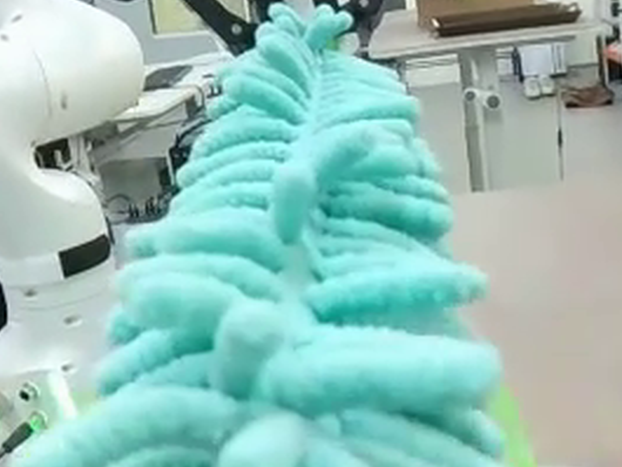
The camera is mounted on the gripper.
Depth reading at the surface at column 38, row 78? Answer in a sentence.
The camera sees the surface at column 38, row 78 at a depth of 0.69 m.
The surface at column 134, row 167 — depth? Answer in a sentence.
The estimated depth of the surface at column 134, row 167 from the camera is 2.62 m.
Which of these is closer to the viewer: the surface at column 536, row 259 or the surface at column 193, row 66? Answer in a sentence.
Weighing the surface at column 536, row 259 against the surface at column 193, row 66 for camera distance, the nearer is the surface at column 536, row 259.
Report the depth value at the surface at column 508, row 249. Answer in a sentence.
The surface at column 508, row 249 is at a depth of 0.74 m.
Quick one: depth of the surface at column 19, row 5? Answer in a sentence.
The depth of the surface at column 19, row 5 is 0.70 m.
